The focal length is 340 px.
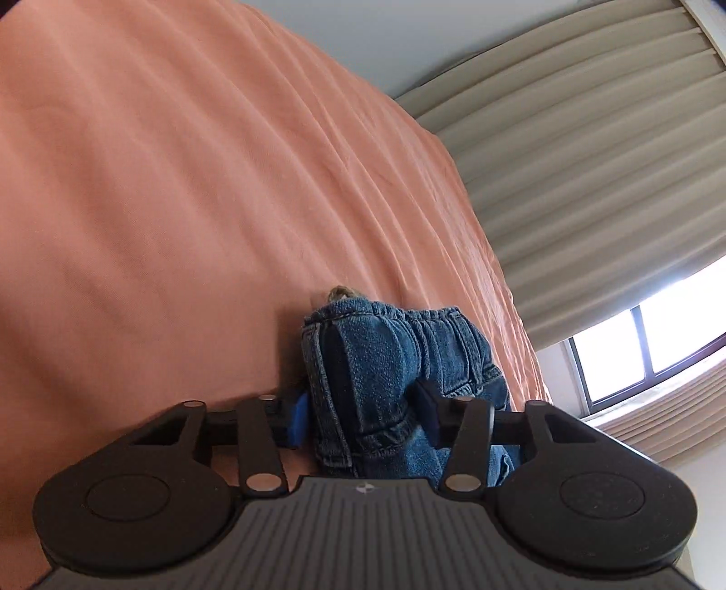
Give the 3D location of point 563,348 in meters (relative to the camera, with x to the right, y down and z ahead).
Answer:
(1.021, 0.230, 1.505)

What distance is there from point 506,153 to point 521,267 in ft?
1.68

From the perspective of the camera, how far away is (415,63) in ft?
3.79

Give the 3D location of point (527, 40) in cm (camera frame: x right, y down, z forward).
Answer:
(74.3, -119.1, 104.4)

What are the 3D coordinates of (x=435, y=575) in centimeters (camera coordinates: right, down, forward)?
(1.1, 4.1, 3.8)

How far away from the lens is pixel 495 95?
1.21 metres

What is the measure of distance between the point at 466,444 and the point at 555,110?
1596 millimetres

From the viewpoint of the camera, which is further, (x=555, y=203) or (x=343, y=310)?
(x=555, y=203)

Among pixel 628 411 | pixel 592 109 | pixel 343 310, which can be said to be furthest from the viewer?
pixel 628 411

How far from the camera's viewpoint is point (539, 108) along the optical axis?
1153 mm

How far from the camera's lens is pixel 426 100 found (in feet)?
4.30

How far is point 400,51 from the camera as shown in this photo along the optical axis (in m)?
1.03

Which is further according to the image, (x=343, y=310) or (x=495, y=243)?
(x=495, y=243)

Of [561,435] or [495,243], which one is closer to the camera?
[561,435]

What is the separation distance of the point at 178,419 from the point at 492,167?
151.1 cm

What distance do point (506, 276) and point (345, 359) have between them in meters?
1.47

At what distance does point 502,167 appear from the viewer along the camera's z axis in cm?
129.7

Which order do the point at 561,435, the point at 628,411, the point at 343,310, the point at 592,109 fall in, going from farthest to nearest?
the point at 628,411
the point at 592,109
the point at 343,310
the point at 561,435

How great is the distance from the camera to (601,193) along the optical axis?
115.0 centimetres

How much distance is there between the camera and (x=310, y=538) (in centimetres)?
4.6

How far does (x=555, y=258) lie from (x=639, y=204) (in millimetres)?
508

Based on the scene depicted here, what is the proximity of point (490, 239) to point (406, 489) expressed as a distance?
1.49 m

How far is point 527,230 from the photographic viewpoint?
1.34m
